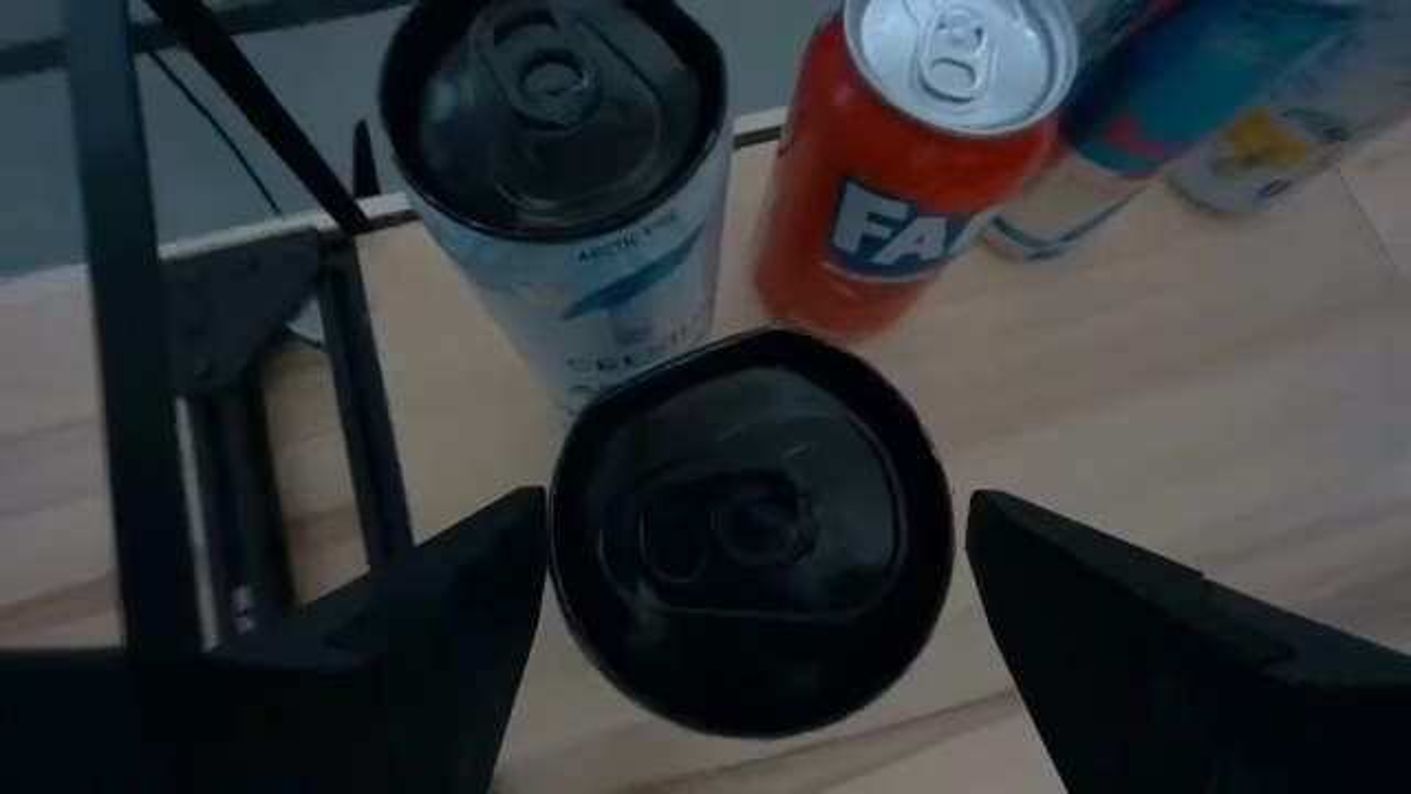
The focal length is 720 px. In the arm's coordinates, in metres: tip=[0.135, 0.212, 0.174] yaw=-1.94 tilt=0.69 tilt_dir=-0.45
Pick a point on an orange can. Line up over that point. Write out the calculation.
Orange can: pixel (927, 153)
Where the gripper would land: (714, 598)
Error right in the image ≈ 0.040 m
Error up in the image ≈ 0.088 m
Image right, in the arm's axes = (cos(yaw), sin(yaw)) = (cos(-1.94), sin(-1.94)) = (-0.361, -0.933)
Image up, in the arm's axes = (-sin(yaw), cos(yaw)) = (0.933, -0.361)
Move = error right × image right + error up × image up = 0.040 × (-0.361, -0.933) + 0.088 × (0.933, -0.361) = (0.068, -0.069) m
Target = tip + move = (0.135, 0.212) + (0.068, -0.069) = (0.203, 0.143) m
Length of the move = √(0.068² + (-0.069)²) = 0.097 m
Already lined up (within 0.02 m)? 0.097 ≥ 0.02, so no
